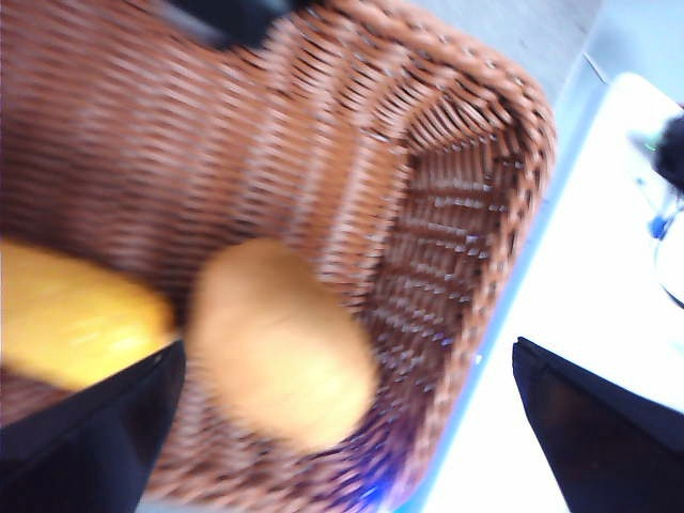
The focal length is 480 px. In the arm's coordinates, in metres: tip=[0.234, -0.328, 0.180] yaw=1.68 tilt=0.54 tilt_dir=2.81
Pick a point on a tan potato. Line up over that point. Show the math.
Tan potato: pixel (279, 342)
Spot straight below the gripper: (304, 342)
Gap right in the picture ≈ -0.010 m
Gap up in the picture ≈ 0.000 m
Picture right, in the arm's axes = (cos(yaw), sin(yaw)) = (cos(1.68), sin(1.68)) = (-0.109, 0.994)
Picture up, in the arm's axes = (-sin(yaw), cos(yaw)) = (-0.994, -0.109)
Move = gap right × picture right + gap up × picture up = -0.010 × (-0.109, 0.994) + 0.000 × (-0.994, -0.109) = (0.001, -0.010) m
Goal = tip + move = (0.234, -0.328) + (0.001, -0.010) = (0.235, -0.338) m
Distance to move = √(0.001² + (-0.010)²) = 0.010 m
Lined up before the move (within 0.02 m)? 0.010 < 0.02, so yes
